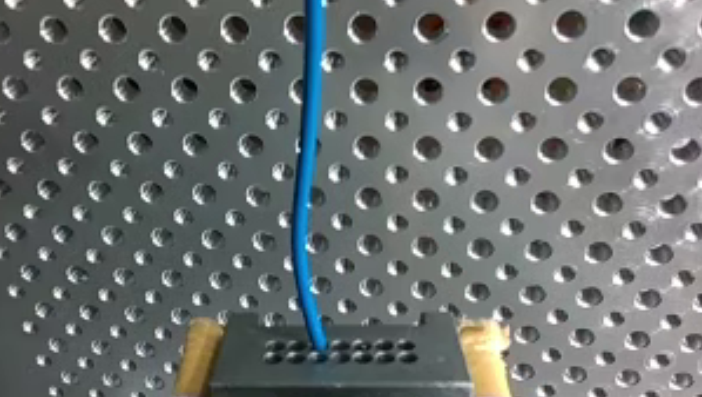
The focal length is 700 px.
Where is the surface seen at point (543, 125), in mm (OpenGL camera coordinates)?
(61, 23, -228)

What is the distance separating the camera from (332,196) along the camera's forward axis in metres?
0.250

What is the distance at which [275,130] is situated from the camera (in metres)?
0.239

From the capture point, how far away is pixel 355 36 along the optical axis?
0.222 m

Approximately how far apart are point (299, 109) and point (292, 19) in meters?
0.028

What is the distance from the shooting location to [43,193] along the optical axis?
0.266m

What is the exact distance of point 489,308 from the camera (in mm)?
269

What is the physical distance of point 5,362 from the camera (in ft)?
1.042

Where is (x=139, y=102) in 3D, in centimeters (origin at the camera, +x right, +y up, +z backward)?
(-7.1, 3.2, -24.0)

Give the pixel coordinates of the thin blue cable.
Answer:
(304, 177)

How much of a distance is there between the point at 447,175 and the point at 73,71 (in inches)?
5.10

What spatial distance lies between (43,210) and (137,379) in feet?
0.301

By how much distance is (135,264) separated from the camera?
0.277 m

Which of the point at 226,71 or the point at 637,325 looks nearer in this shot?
the point at 226,71

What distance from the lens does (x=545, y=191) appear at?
244 mm

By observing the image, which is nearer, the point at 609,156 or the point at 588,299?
the point at 609,156

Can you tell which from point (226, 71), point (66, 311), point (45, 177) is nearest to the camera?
point (226, 71)

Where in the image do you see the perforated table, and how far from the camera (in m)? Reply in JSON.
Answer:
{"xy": [597, 177], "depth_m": 0.235}

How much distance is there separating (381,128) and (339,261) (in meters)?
0.060
